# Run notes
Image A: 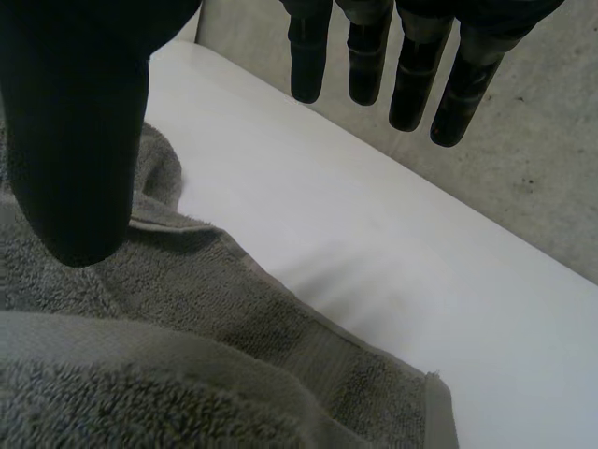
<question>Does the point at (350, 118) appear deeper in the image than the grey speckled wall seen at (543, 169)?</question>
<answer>yes</answer>
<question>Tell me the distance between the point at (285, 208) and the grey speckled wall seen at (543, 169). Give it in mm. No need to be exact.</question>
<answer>387</answer>
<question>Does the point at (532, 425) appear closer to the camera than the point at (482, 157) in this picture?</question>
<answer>yes</answer>
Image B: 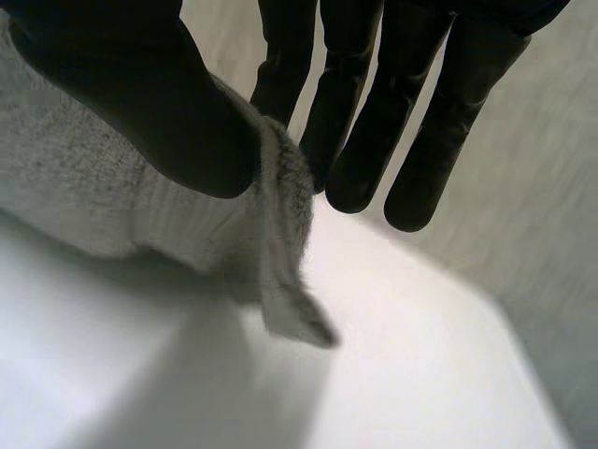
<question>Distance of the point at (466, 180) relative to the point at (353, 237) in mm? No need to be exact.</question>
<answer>230</answer>
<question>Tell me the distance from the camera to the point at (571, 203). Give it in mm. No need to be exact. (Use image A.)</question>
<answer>504</answer>
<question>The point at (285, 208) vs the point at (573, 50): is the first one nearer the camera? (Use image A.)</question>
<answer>yes</answer>
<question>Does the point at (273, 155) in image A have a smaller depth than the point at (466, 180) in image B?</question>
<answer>yes</answer>
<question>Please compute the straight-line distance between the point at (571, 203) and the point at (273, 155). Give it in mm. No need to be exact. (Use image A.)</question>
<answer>416</answer>
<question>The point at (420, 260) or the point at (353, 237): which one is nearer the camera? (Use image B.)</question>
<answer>point at (353, 237)</answer>
